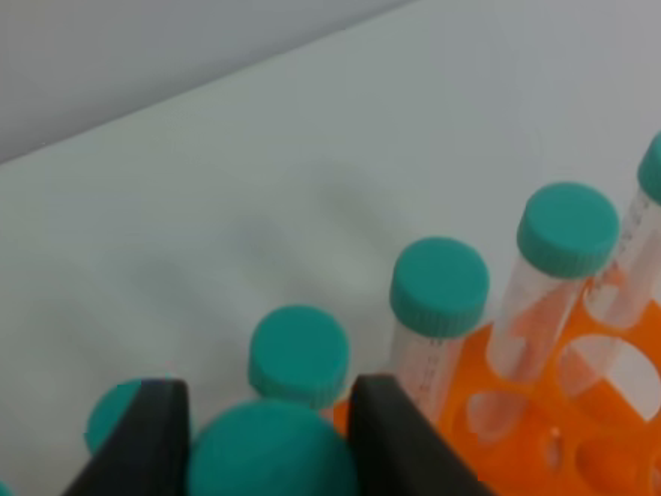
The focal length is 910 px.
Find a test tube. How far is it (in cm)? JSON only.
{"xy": [439, 284], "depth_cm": 19.0}
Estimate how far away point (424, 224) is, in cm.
34.3
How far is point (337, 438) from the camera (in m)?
0.107
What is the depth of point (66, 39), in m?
0.344
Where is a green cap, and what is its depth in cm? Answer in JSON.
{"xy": [272, 478], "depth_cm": 10.3}
